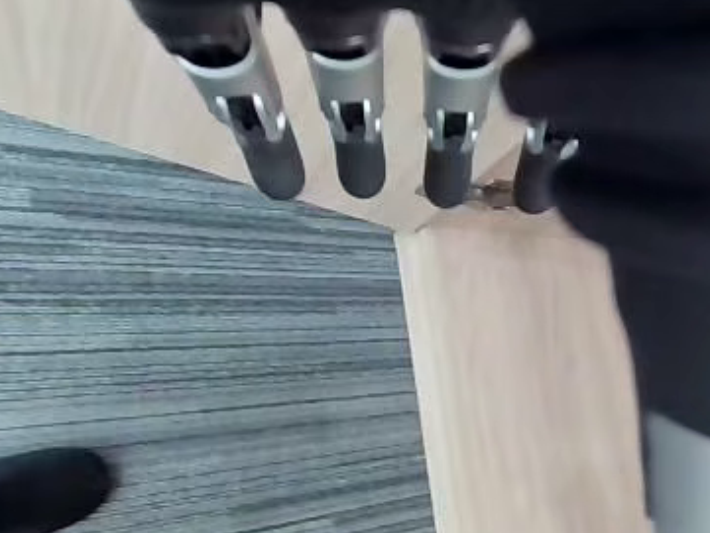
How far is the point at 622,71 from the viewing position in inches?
1.76

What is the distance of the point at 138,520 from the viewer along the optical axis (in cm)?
52.5

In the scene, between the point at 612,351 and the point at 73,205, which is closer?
the point at 73,205

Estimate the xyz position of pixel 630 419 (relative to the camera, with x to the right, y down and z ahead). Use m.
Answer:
(0.337, 0.187, 0.677)

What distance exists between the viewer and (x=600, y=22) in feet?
0.151

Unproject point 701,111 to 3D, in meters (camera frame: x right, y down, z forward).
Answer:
(0.025, -0.011, 0.041)

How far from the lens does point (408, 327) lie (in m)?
0.674

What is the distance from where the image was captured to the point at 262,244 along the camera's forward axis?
64.3cm

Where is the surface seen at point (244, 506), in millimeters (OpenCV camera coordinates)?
(-101, 223, 557)

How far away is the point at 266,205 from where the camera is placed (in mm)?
658

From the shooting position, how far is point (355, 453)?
60.9cm

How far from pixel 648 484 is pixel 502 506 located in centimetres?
59.2

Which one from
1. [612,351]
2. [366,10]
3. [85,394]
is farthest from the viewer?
[612,351]

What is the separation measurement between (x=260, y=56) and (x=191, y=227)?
1.680ft

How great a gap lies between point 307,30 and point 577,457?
64.0 centimetres

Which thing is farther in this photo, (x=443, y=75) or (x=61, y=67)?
(x=61, y=67)

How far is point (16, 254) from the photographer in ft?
1.842

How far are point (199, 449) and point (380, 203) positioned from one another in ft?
0.963

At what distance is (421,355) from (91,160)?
14.60 inches

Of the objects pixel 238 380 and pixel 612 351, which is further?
pixel 612 351

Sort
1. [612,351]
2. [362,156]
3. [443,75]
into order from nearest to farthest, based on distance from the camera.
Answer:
[443,75], [362,156], [612,351]

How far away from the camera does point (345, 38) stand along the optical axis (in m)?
0.115

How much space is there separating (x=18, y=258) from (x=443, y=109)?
1.716 feet
